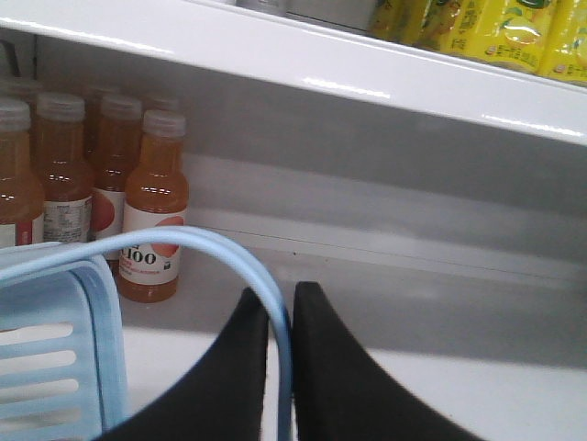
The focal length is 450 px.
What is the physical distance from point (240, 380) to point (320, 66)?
0.644 ft

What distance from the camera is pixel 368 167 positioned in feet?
2.130

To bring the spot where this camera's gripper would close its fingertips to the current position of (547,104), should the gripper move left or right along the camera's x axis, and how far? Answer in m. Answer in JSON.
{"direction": "right", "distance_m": 0.155}

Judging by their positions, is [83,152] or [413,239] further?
[413,239]

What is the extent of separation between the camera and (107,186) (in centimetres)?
49.4

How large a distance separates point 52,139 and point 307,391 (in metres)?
0.439

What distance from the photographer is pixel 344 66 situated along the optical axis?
244 mm

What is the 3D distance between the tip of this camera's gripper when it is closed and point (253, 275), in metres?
0.018

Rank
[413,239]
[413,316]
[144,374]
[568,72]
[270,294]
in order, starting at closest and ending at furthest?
[270,294] → [568,72] → [144,374] → [413,316] → [413,239]

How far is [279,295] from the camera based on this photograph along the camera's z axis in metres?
0.106

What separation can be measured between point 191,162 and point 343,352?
0.561m

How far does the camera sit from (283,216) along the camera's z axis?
662 mm

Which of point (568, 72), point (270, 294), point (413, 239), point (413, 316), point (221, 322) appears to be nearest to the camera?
point (270, 294)

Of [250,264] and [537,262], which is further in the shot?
[537,262]

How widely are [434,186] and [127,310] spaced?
454mm

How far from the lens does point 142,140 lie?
0.464m

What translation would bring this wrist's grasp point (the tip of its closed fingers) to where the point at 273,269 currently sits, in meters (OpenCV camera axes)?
(-0.014, 0.066, 0.495)

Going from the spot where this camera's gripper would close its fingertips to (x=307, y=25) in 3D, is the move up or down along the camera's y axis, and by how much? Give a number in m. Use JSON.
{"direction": "up", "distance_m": 0.119}

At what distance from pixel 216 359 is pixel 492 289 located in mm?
725

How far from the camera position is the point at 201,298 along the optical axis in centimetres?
52.6

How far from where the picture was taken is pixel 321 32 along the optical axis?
0.235 m

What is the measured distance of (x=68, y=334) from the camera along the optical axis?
290 millimetres

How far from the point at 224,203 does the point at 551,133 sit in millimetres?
449

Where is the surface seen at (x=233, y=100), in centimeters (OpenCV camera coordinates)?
(-6.7, -13.1, 59.7)

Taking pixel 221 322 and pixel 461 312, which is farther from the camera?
pixel 461 312

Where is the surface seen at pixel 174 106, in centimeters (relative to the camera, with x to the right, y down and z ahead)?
(-13.2, -11.2, 54.3)

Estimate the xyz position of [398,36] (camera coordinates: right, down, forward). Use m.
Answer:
(0.131, -0.187, 0.519)
